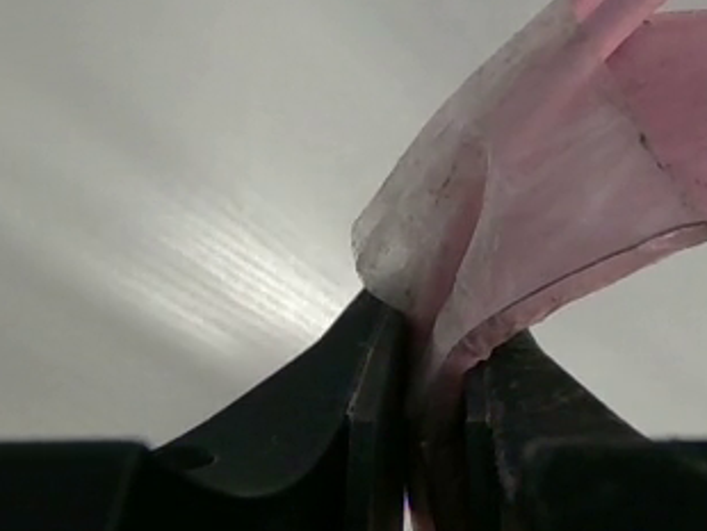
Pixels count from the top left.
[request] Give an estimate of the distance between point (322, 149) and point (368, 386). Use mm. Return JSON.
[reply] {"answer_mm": 246}
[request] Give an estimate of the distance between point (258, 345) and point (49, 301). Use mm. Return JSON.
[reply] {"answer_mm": 68}
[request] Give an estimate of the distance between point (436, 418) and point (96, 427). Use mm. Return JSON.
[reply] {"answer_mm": 205}
